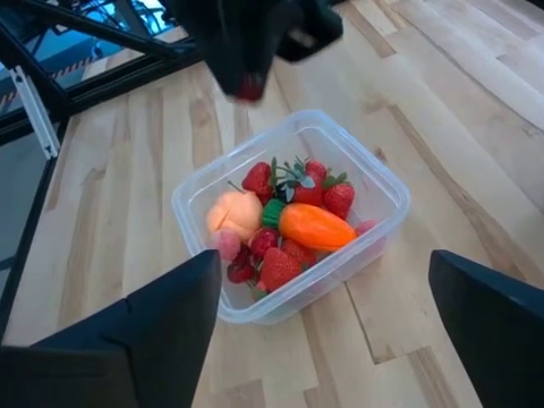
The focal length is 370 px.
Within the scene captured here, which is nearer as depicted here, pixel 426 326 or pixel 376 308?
pixel 426 326

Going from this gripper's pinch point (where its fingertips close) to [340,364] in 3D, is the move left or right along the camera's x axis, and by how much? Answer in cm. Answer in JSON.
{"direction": "right", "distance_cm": 3.3}

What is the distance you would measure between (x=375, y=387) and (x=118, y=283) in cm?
28.0

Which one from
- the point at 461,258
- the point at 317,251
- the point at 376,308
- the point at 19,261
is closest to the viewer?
the point at 461,258

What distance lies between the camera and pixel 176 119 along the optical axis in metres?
0.567

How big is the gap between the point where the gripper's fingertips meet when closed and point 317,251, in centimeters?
21.6

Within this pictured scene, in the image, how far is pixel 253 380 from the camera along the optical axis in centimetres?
28.9

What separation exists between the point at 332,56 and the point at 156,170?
0.980ft

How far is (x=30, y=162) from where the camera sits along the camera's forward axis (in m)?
0.655

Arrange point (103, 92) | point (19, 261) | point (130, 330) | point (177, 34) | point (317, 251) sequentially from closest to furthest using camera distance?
point (130, 330) → point (317, 251) → point (19, 261) → point (103, 92) → point (177, 34)

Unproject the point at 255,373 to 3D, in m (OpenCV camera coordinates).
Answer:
(-0.012, 0.134, 0.292)

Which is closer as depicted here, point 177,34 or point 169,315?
point 169,315

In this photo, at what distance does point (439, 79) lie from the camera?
0.428m

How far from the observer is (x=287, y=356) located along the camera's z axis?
0.291 metres

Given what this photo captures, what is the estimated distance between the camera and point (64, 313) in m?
0.401

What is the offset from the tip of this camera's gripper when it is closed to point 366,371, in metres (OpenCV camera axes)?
(0.050, 0.104, 0.156)

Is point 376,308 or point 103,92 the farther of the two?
point 103,92

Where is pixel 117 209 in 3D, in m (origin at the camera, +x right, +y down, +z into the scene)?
(-0.194, 0.006, 0.481)

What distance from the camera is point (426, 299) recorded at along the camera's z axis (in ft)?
0.915

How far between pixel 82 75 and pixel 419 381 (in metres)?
0.785

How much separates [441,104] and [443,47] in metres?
0.115

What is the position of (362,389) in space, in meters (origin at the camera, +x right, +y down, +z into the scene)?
(0.065, 0.132, 0.257)

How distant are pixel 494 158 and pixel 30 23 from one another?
666 millimetres

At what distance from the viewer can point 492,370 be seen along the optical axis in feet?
0.250

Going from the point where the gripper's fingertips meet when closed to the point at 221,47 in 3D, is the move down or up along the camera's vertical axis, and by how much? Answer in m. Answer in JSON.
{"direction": "up", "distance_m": 0.118}

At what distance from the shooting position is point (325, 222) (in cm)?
31.5

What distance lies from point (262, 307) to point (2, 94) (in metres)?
3.717
